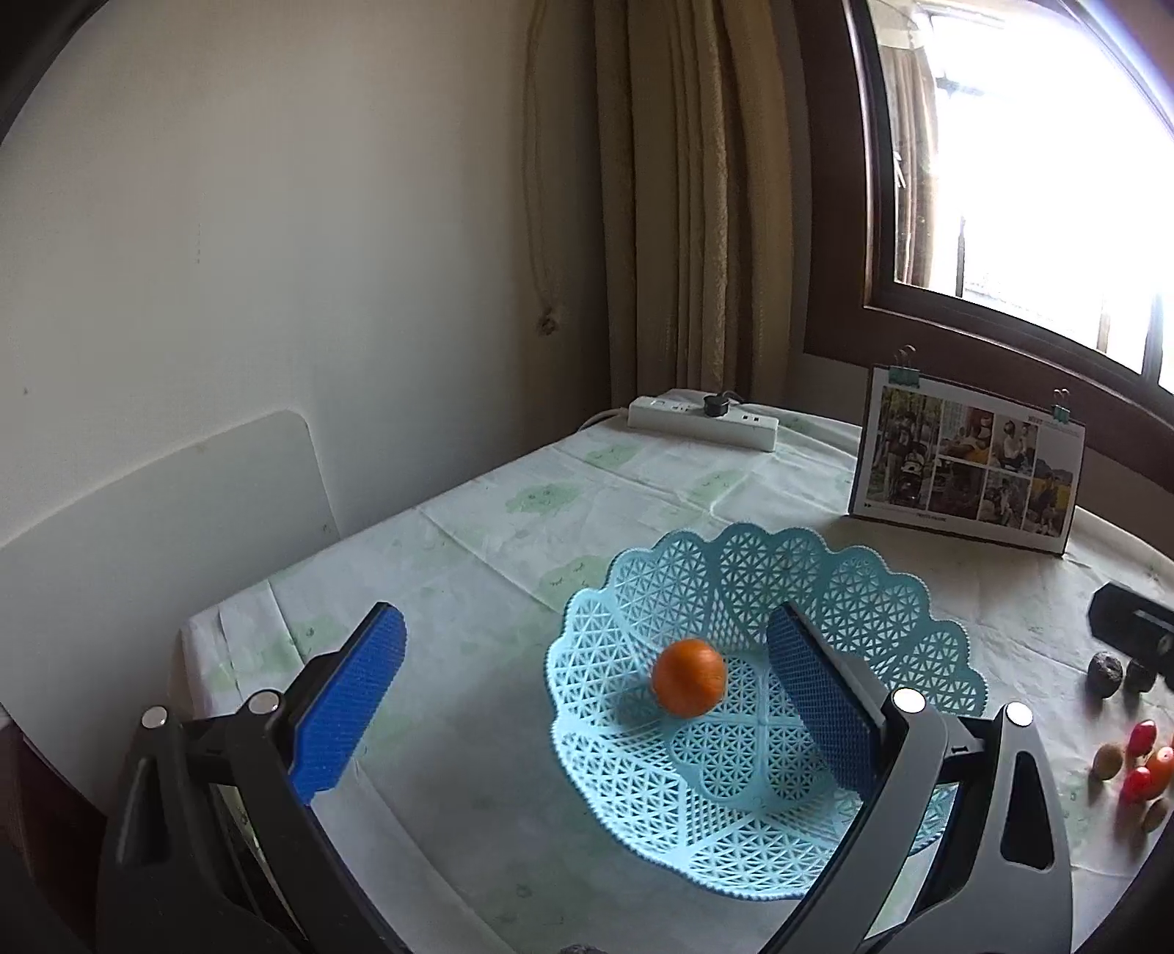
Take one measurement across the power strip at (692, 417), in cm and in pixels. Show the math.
Physical size ≈ 18.5 cm
Edge pixels: (628, 407), (776, 432)
Size in the image = √((776 - 628)² + (432 - 407)²) = 150 px
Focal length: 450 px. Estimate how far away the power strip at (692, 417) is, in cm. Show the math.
Depth = focal length × physical size / size in the image = 450 × 18.5 / 150 = 55.5 cm
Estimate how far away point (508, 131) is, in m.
0.60
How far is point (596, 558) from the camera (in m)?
0.33
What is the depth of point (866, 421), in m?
0.35
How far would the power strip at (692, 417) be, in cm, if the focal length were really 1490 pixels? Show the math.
Depth = focal length × physical size / size in the image = 1490 × 18.5 / 150 = 183.8 cm
